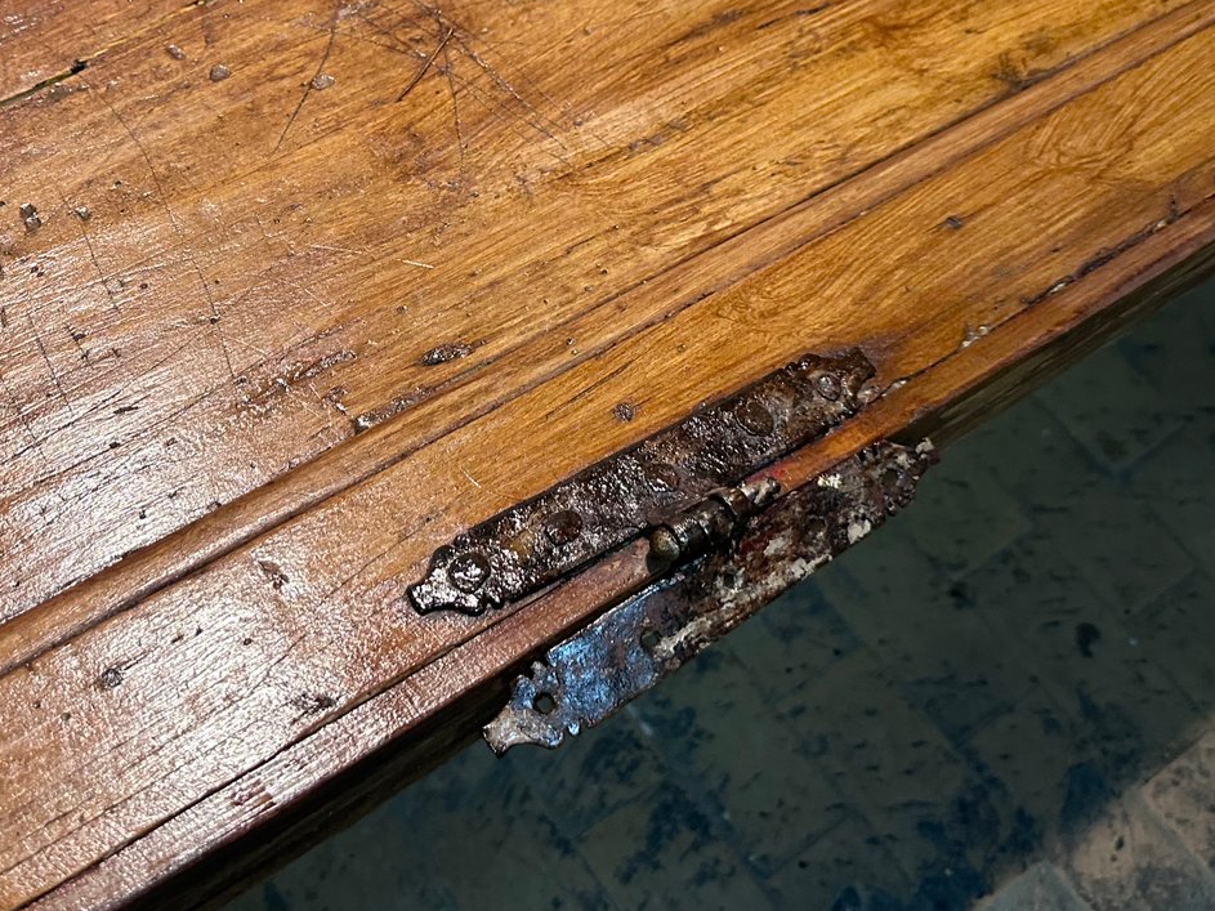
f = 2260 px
Is the rusty iron hinge at pixel (650, 491)'s width under 70 millimetres?
Yes.
The dark metal hardware at pixel (706, 594): how long? Reply in plain English.
Looks like 145 millimetres.
What size is the rusty iron hinge at pixel (650, 491) along its longest edge? Reply in plain English.
Probably 140 millimetres.
How broad is the dark metal hardware at pixel (706, 594)? Reply in plain English.
Somewhere near 32 millimetres.
Tell me how far into the scene the rusty iron hinge at pixel (650, 491) sits, measured from the camera. Reply in plain English.
Around 615 millimetres.
